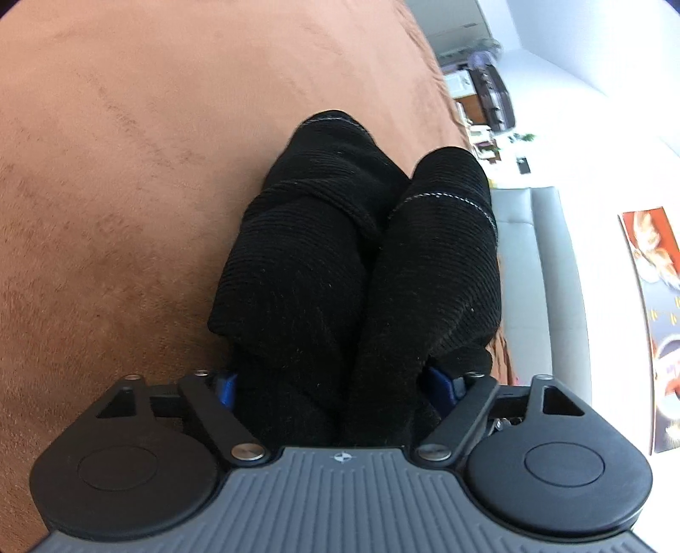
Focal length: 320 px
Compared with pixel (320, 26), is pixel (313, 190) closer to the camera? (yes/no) yes
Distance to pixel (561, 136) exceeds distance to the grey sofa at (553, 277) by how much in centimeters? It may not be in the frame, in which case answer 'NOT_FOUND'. Pixel (561, 136) sits 42.5 cm further back.
